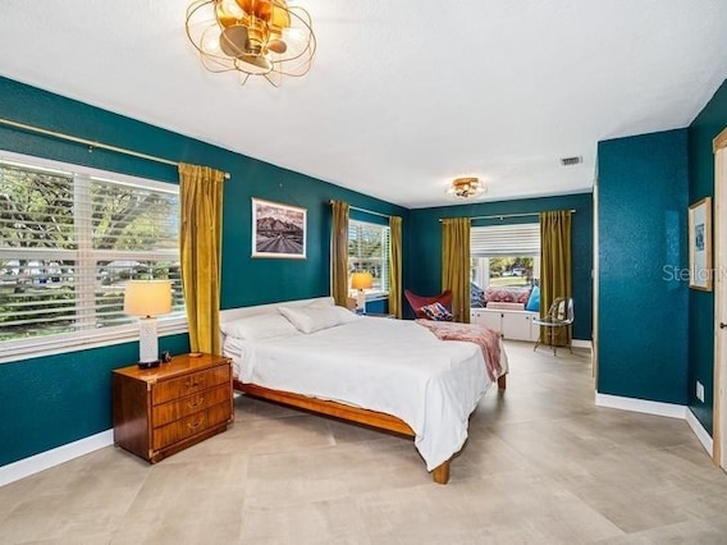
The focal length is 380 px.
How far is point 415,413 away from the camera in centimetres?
243

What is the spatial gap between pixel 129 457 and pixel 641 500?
10.5 feet

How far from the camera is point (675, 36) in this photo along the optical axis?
2008 millimetres

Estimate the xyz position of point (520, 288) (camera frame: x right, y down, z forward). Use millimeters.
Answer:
(2898, 296, 7139)

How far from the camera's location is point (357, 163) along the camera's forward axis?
4.33 meters

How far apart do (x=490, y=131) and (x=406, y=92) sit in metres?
1.13

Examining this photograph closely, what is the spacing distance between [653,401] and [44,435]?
4.81 meters

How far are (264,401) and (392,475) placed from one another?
1.72 m

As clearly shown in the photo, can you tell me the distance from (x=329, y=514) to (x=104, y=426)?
1.90m

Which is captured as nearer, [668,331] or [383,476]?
[383,476]

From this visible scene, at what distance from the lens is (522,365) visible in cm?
509

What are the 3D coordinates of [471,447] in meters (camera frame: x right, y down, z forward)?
(0.79, 1.28, 2.80)

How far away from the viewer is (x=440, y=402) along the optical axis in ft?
7.78

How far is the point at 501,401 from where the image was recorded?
377cm

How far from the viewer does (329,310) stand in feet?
14.2

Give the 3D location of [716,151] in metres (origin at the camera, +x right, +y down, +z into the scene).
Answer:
(2.31, -0.79, 2.57)

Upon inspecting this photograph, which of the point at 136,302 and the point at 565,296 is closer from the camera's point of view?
the point at 136,302

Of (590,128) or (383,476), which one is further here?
(590,128)

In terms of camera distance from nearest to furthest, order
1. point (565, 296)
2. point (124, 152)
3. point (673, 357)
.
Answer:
point (124, 152), point (673, 357), point (565, 296)

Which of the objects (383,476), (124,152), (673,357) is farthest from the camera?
(673,357)

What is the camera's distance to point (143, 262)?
120 inches

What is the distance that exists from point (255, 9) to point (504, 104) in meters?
1.92

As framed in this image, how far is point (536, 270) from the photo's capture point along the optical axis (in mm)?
6880
